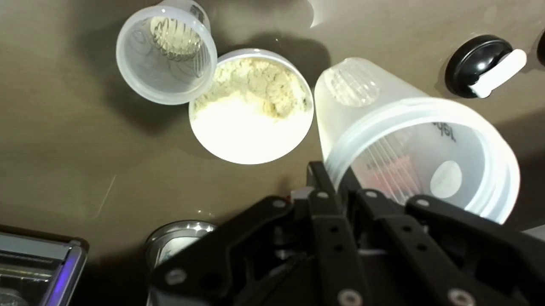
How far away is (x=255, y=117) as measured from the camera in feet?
1.402

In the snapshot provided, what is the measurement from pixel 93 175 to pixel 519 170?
0.819 m

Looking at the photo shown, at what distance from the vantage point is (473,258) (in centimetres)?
10.3

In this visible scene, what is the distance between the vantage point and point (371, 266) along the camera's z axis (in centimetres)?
9.0

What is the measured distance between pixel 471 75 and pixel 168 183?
516mm

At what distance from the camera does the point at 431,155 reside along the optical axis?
193 millimetres

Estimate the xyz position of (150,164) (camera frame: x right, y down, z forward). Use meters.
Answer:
(-0.202, 0.019, 0.521)

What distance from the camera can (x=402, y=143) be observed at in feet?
0.708

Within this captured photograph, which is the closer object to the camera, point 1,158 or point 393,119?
point 393,119

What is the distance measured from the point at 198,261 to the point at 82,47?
41.8 cm

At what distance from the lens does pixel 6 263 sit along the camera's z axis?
0.509 metres

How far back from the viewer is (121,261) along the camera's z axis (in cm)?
65.2

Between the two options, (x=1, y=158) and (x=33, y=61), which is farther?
(x=1, y=158)

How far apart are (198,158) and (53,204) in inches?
10.46

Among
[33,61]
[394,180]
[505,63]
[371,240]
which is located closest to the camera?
[371,240]

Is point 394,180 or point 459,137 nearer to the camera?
point 459,137

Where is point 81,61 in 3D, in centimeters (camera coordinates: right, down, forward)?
(-25.0, -12.1, 41.2)

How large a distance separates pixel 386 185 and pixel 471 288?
136 mm

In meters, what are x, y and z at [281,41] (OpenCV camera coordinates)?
(0.012, -0.153, 0.429)

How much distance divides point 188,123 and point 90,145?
154mm

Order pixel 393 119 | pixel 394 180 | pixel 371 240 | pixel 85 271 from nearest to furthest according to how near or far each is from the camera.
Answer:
pixel 371 240 < pixel 393 119 < pixel 394 180 < pixel 85 271

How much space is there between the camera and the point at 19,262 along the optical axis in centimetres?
51.6

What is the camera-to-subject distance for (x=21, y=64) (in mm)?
406
